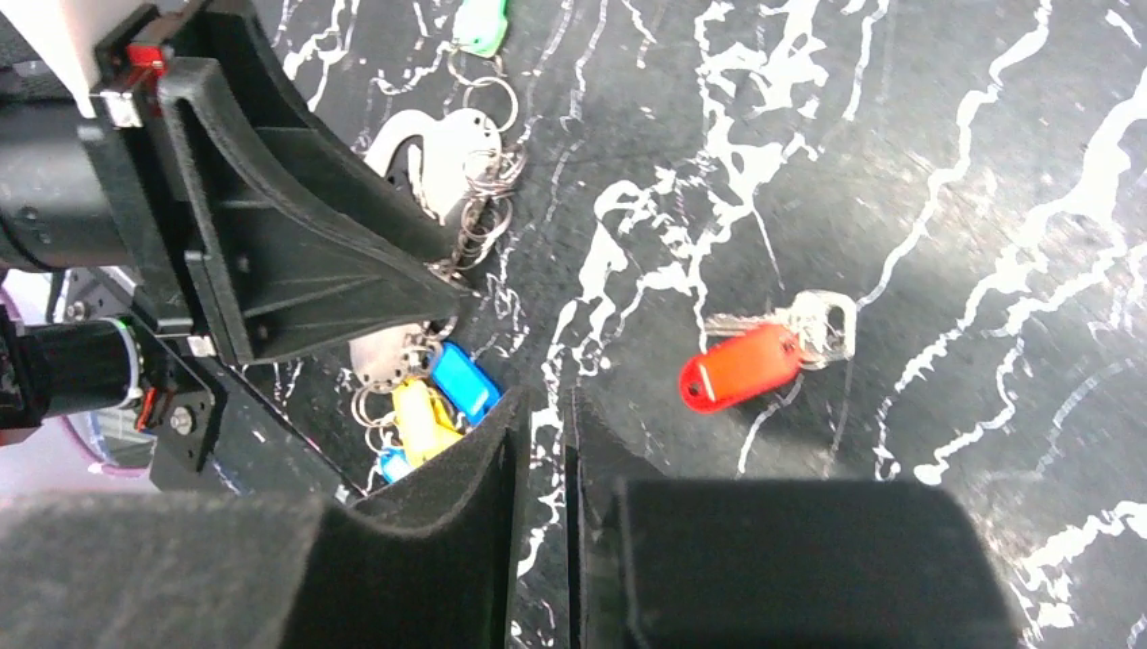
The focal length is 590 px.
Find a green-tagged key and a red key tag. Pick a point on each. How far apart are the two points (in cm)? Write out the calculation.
Green-tagged key: pixel (471, 37), depth ~ 26.3 cm
Red key tag: pixel (751, 364), depth ~ 21.1 cm
Difference in the image plane ~ 18.2 cm
Depth difference = 26.3 - 21.1 = 5.2 cm
Distance = sqrt(difference in the image plane**2 + depth difference**2) = sqrt(18.2**2 + 5.2**2) = 18.9 cm
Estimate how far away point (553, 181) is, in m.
0.251
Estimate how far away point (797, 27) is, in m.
0.201
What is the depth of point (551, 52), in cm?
24.6
